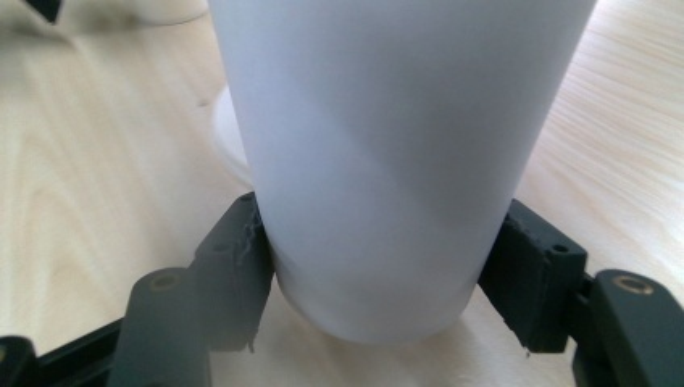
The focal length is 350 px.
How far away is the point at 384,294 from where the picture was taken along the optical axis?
6.8 centimetres

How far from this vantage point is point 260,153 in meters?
0.058

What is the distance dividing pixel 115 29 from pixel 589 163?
30.4 cm

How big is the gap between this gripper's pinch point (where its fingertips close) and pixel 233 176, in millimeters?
73

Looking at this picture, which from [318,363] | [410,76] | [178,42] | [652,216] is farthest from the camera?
[178,42]

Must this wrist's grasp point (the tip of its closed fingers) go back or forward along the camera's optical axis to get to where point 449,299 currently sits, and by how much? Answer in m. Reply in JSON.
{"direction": "back", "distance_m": 0.037}

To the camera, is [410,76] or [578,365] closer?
[410,76]

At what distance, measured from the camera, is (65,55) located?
0.219m

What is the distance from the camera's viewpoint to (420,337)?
0.081 meters

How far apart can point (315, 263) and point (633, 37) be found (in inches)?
11.47

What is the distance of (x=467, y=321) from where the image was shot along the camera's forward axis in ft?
0.378

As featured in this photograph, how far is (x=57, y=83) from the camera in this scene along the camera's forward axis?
19.9 cm

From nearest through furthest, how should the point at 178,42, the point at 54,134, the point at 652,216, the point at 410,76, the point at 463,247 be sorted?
the point at 410,76
the point at 463,247
the point at 652,216
the point at 54,134
the point at 178,42

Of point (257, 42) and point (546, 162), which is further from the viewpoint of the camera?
point (546, 162)

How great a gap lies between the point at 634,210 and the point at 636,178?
0.82 inches

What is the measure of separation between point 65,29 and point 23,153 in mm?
130

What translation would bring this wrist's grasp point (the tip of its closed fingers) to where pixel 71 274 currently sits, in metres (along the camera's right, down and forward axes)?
(-0.103, 0.020, 0.010)

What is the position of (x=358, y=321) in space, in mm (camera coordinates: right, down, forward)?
(4, 27, 75)

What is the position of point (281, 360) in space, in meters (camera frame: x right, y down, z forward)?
(-0.018, 0.051, 0.106)

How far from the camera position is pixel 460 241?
62mm

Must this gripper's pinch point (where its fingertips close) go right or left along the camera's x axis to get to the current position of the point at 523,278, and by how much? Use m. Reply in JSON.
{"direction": "right", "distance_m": 0.030}

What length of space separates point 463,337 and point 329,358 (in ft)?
0.142

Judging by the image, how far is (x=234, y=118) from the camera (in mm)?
179

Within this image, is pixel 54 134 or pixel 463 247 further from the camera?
pixel 54 134

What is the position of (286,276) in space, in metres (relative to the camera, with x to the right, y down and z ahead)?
(-0.012, 0.018, 0.079)

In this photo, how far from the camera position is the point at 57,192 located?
146mm
